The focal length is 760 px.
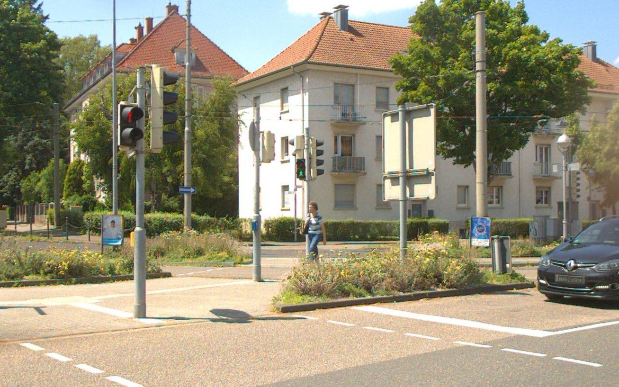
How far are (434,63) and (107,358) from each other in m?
30.1

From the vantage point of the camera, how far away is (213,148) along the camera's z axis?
130 feet

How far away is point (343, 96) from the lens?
46596 millimetres

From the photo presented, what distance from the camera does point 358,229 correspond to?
4220 cm

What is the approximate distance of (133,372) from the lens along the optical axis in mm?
7164

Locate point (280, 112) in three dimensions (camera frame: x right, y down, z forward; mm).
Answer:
(-1858, -4906, 48351)

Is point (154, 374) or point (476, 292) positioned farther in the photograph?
point (476, 292)

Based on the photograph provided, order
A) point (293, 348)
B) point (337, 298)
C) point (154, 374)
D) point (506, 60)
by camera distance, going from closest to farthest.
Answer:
point (154, 374), point (293, 348), point (337, 298), point (506, 60)

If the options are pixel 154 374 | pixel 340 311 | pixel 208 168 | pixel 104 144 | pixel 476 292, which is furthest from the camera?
pixel 104 144

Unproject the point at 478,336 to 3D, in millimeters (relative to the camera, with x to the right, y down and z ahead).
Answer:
(2057, 1667, 9316)

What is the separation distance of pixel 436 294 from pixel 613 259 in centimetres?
303

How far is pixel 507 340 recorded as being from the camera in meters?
9.01

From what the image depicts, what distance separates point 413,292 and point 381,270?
2.32 ft

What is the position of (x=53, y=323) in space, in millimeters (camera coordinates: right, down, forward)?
(-3294, 1597, 9809)

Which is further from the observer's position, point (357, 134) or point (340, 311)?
point (357, 134)

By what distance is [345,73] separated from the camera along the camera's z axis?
4656 cm

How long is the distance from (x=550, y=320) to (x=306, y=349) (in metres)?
4.23

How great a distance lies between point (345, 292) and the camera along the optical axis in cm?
1274

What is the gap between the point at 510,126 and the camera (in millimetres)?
37732

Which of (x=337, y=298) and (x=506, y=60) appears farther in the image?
(x=506, y=60)

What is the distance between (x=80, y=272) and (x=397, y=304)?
6.63m

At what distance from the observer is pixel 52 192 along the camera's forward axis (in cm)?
5965

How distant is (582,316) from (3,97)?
35964mm
